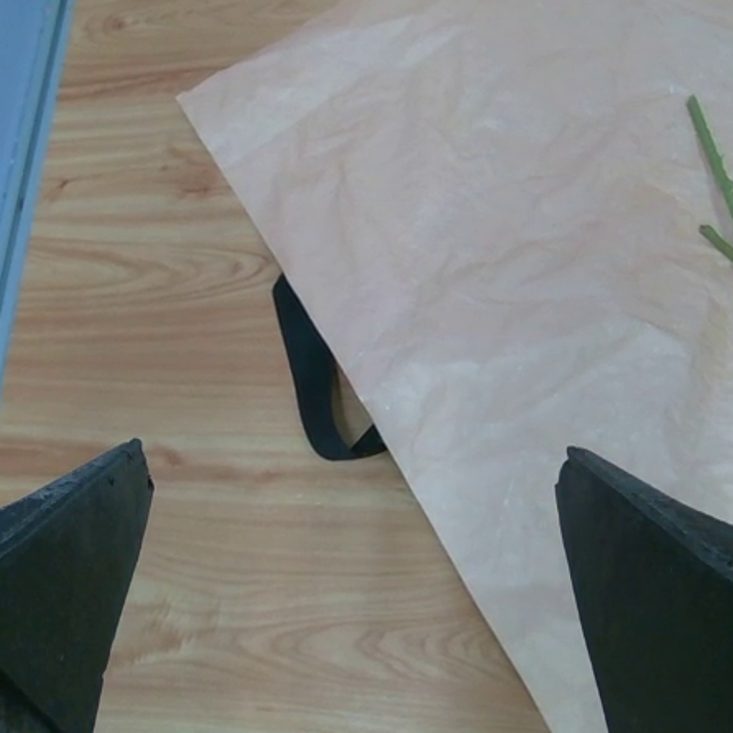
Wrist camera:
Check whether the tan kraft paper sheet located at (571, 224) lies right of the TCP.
Yes.
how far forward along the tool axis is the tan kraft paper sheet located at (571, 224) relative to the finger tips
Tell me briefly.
About 8.7 inches, forward only.
